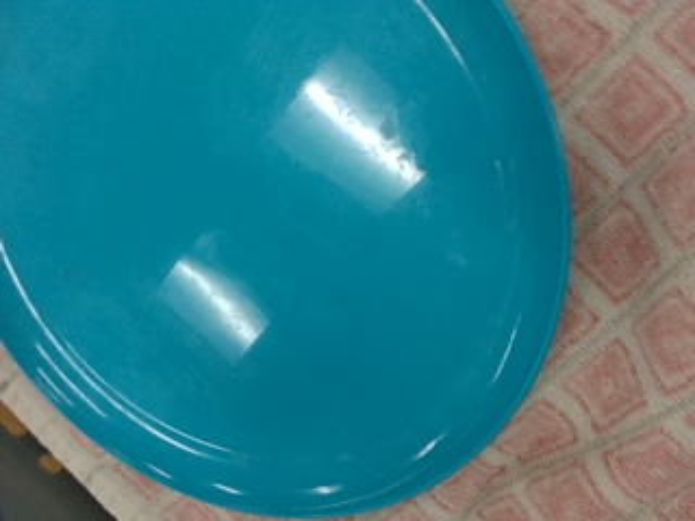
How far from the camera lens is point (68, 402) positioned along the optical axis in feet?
0.673

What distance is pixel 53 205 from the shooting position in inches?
7.46

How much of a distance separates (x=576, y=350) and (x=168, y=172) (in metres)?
0.111

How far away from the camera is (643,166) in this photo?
5.47 inches

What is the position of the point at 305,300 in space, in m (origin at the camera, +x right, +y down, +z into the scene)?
(-0.014, 0.011, 0.171)

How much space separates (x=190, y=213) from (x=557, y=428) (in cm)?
10.7

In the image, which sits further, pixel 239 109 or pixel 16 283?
pixel 16 283

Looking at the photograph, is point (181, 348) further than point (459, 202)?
Yes

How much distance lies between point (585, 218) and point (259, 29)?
85 millimetres

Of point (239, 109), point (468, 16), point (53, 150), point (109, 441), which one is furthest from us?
point (109, 441)

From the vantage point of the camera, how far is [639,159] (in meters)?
0.139

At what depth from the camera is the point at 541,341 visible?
14.7cm

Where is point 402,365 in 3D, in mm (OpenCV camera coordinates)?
(11, 27, 166)

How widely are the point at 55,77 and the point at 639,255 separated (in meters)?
0.151

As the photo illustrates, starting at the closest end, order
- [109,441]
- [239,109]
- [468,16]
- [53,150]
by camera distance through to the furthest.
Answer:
1. [468,16]
2. [239,109]
3. [53,150]
4. [109,441]

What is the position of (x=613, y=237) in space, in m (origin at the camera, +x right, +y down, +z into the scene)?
(0.056, -0.005, 0.146)

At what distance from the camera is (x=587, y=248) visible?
148mm

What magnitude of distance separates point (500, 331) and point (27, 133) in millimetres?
138

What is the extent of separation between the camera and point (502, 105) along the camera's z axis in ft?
0.450

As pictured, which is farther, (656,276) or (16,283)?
(16,283)

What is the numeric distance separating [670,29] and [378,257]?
7.7 cm

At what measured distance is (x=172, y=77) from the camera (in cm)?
16.5

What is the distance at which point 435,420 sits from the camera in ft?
0.545
